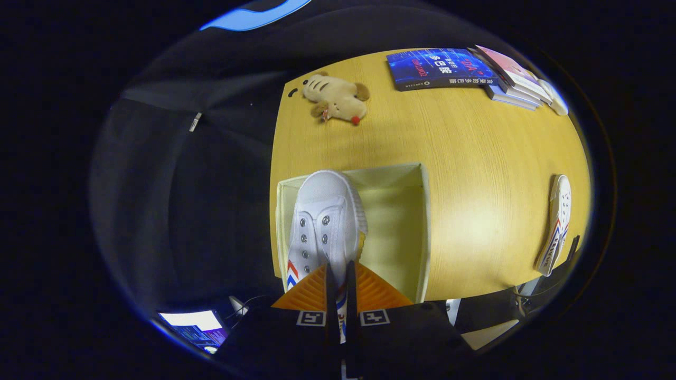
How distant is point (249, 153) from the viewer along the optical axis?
812 mm

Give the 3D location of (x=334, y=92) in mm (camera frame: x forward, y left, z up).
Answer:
(346, 21, 288)

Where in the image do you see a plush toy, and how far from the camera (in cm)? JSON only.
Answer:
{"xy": [336, 98], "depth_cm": 34.5}

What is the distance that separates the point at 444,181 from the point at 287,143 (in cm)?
44.9

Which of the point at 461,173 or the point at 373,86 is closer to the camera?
the point at 461,173

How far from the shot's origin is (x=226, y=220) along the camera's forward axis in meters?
0.711

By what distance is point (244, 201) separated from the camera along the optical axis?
796mm

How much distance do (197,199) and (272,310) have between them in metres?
0.819

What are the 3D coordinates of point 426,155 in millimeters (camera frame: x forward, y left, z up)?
(312, -169, 96)

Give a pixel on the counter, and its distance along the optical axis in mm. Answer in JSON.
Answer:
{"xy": [475, 158], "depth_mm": 261}

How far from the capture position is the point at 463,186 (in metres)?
0.274

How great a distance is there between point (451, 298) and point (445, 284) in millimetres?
52

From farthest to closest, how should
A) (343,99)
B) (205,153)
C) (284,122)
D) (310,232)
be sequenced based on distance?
1. (205,153)
2. (284,122)
3. (343,99)
4. (310,232)

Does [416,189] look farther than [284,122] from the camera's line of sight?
No

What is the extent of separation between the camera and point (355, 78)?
0.405 meters

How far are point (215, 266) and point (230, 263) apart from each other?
0.093 metres

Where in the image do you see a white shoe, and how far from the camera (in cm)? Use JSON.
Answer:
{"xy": [323, 219], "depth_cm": 15.7}

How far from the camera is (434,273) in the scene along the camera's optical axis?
288 millimetres

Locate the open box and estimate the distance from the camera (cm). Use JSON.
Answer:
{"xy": [417, 222], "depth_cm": 30.8}

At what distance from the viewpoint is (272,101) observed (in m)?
0.718

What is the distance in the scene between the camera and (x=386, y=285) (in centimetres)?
10.1
